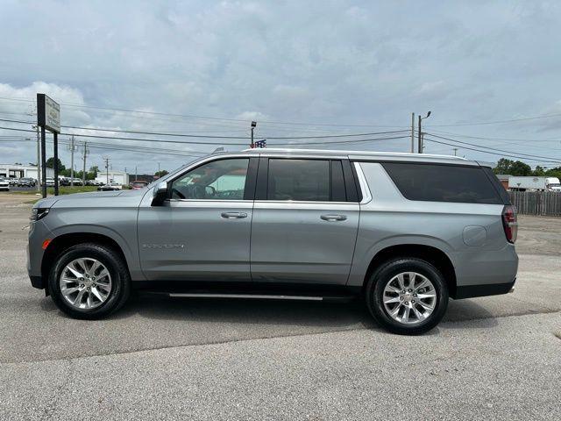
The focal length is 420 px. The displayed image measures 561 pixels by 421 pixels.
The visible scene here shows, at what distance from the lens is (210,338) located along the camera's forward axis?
13.7 ft

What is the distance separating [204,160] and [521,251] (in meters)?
9.86

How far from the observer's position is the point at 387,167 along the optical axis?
15.1 ft

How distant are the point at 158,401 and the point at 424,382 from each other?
81.7 inches

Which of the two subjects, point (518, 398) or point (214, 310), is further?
point (214, 310)

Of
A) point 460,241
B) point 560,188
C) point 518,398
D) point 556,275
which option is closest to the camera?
point 518,398

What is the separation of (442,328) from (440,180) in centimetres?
164

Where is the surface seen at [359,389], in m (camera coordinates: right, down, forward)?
(0.61, 1.39, 3.27)

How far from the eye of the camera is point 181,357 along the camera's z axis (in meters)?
3.76

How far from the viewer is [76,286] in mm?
4582

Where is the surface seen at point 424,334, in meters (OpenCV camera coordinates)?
(1.52, 1.31, 4.46)

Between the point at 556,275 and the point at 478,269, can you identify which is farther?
the point at 556,275

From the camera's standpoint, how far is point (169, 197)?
4.52 meters

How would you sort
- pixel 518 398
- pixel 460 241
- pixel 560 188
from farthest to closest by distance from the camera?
pixel 560 188 → pixel 460 241 → pixel 518 398

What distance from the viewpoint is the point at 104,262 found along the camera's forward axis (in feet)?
14.9

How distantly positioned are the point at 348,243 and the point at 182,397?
7.14ft

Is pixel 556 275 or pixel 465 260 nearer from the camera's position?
pixel 465 260

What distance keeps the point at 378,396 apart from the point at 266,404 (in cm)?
85

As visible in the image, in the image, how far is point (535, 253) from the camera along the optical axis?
10969 millimetres

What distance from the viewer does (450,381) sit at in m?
3.43

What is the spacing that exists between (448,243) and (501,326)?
1.32 meters

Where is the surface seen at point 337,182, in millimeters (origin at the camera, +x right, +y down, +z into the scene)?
(607, -297, 4539)

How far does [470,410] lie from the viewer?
118 inches
